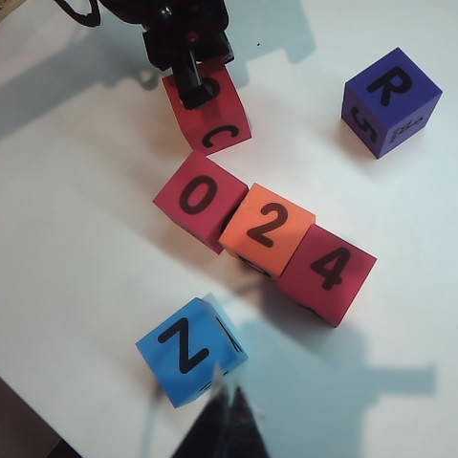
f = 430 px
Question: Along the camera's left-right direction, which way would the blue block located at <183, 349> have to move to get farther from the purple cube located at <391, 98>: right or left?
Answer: left

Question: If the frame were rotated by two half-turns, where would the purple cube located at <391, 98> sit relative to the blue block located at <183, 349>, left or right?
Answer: right

